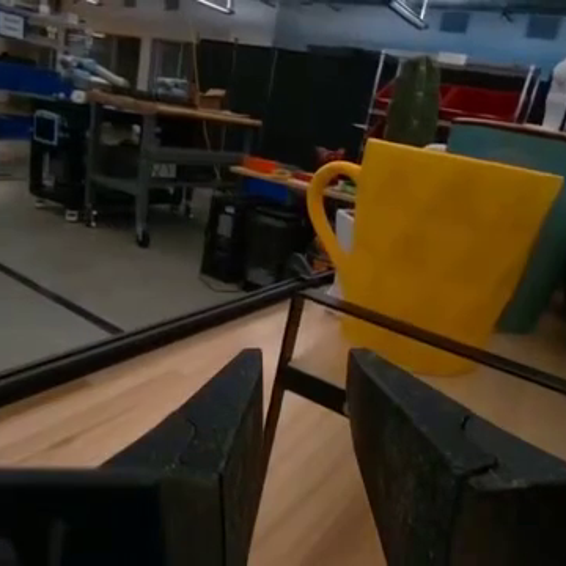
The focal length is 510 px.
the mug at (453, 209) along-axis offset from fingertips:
107mm
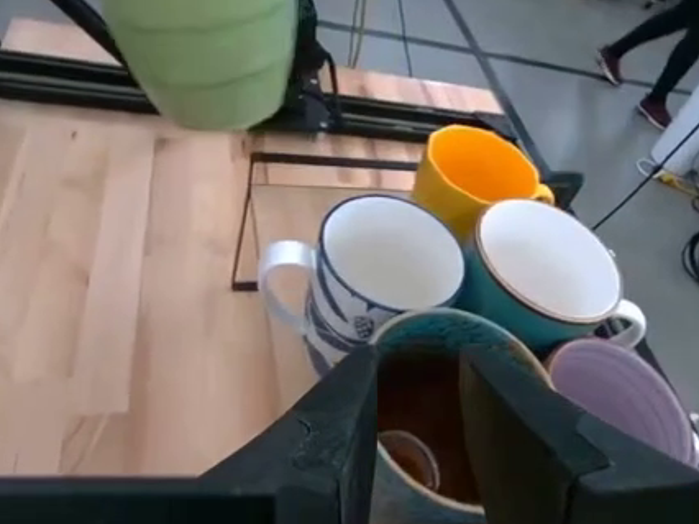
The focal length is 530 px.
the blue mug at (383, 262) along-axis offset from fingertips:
180mm
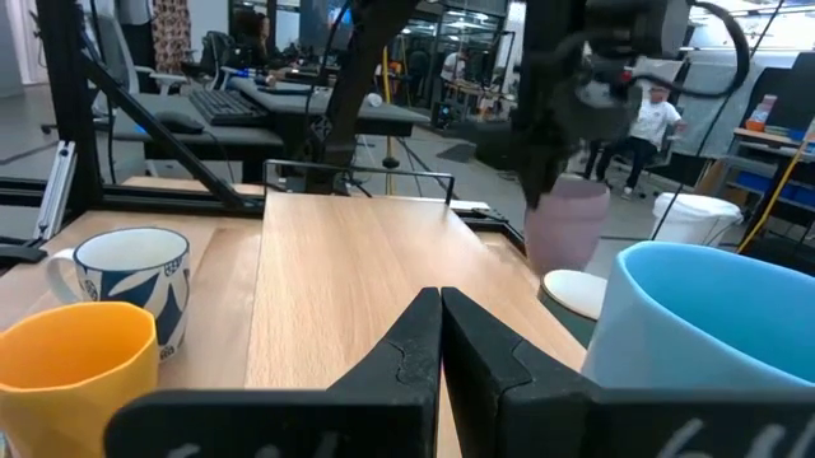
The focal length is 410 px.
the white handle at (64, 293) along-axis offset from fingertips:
217mm
